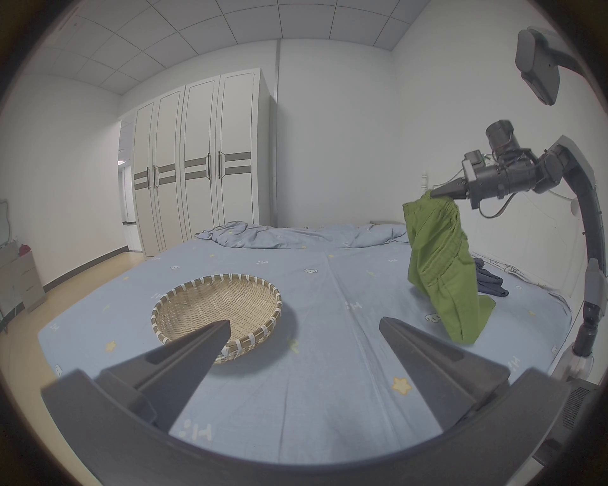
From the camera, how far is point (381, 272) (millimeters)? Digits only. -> 616
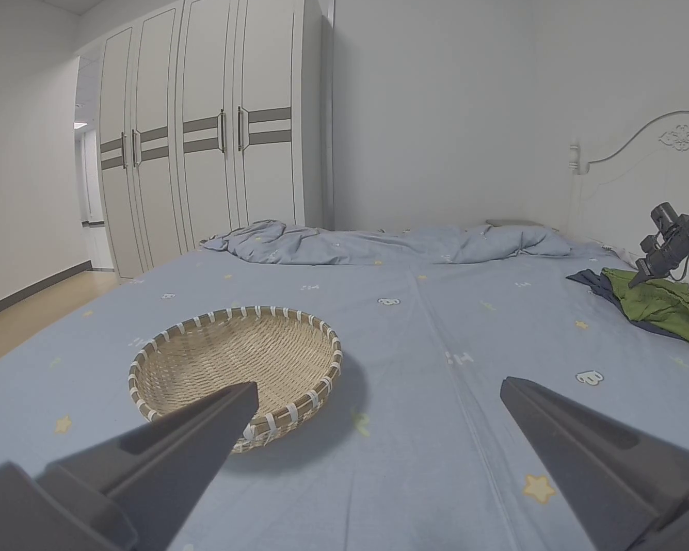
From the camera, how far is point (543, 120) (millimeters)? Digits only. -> 1349
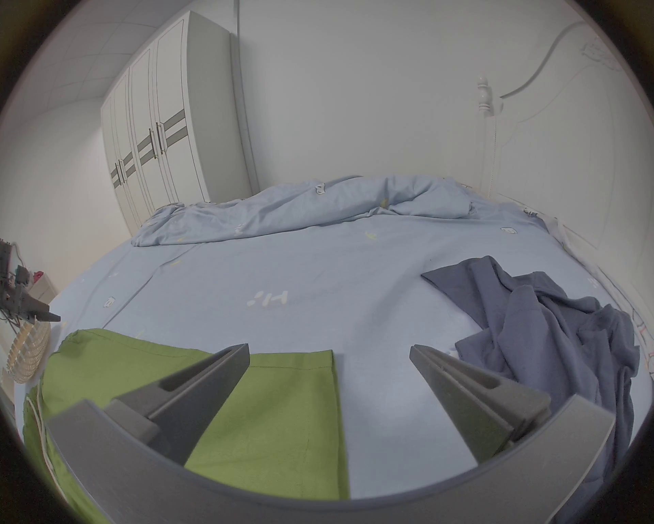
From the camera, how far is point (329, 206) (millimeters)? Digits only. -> 417
